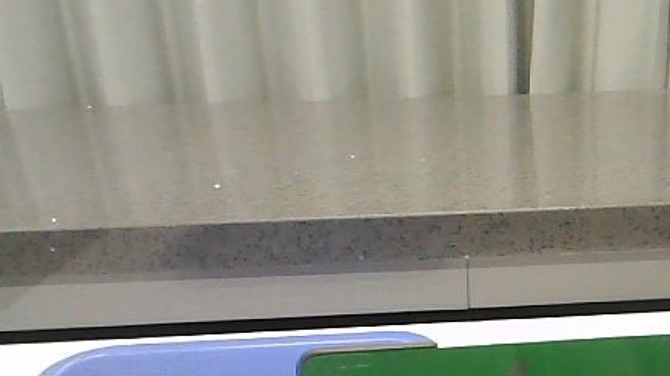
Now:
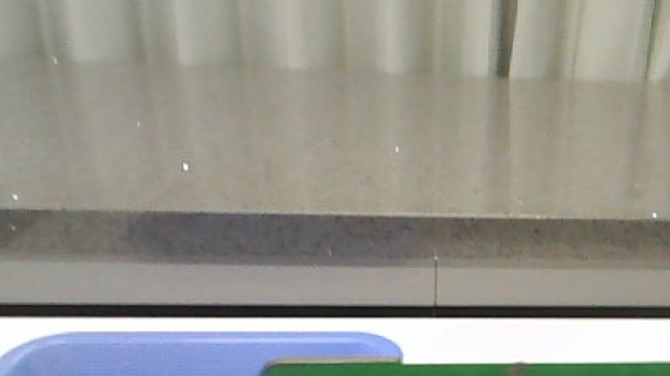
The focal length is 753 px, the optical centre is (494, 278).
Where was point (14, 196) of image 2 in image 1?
[53, 220]
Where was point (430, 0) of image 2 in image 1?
[448, 25]
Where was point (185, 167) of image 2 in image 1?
[217, 186]
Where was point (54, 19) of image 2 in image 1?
[87, 68]
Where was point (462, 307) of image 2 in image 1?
[496, 306]
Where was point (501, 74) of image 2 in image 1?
[521, 92]
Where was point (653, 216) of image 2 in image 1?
out of view
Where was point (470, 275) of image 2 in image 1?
[502, 272]
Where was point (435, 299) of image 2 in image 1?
[471, 302]
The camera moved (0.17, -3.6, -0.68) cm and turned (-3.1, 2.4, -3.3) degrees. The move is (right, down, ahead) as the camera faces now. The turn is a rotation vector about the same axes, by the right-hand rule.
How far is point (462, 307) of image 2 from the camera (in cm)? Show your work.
In image 1: (496, 306)
Lens distortion: small
With the camera's turn undone = (496, 306) rotated by (3.1, -2.4, 3.3) degrees = (464, 264)
Disparity in y = 264 - 307 = -43 px
Pixels from centre = 264 - 278 = -14 px
Depth = (focal length * move down - pixels from centre * move ahead) / disparity = (753 * (-3.6) - (-14) * (-0.68)) / (-43) = (-2710.8 - 9.52) / (-43) = -2720.32 / (-43) = 63.3 cm
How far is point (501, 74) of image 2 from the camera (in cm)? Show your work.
In image 1: (521, 92)
Lens distortion: small
With the camera's turn undone = (521, 92) rotated by (3.1, -2.4, 3.3) degrees = (502, 49)
Disparity in y = 49 - 74 = -25 px
Pixels from centre = 49 - 278 = -229 px
Depth = (focal length * move down - pixels from centre * move ahead) / disparity = (753 * (-3.6) - (-229) * (-0.68)) / (-25) = (-2710.8 - 155.72) / (-25) = -2866.52 / (-25) = 114.7 cm
